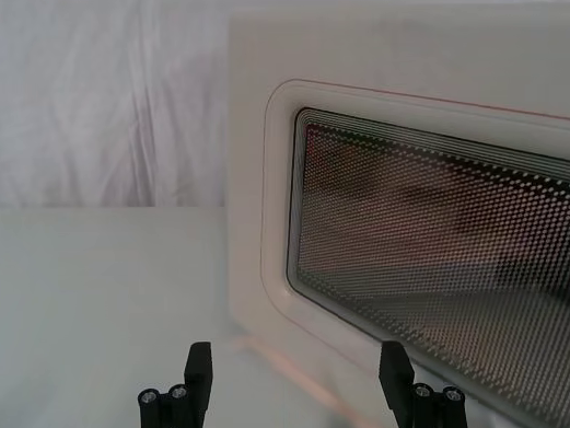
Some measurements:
Quick one: depth of the spot at pixel (142, 19) (metres)? No need to be exact.
Answer: The depth at the spot at pixel (142, 19) is 0.58 m.
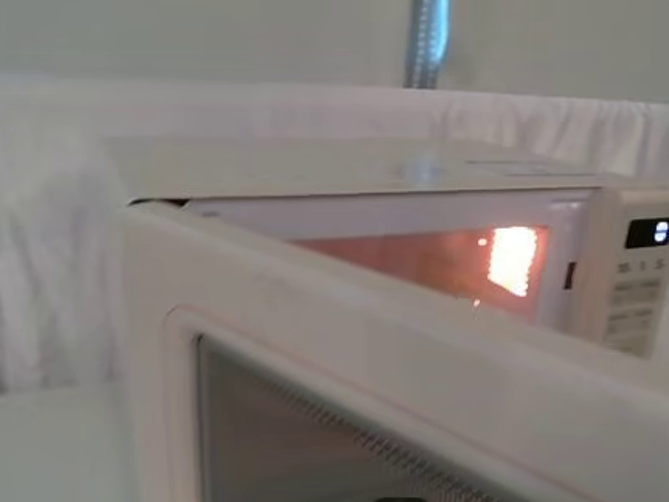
Quick one: depth of the spot at pixel (536, 311) (metres)? No need to be exact.
Answer: The depth at the spot at pixel (536, 311) is 0.48 m.
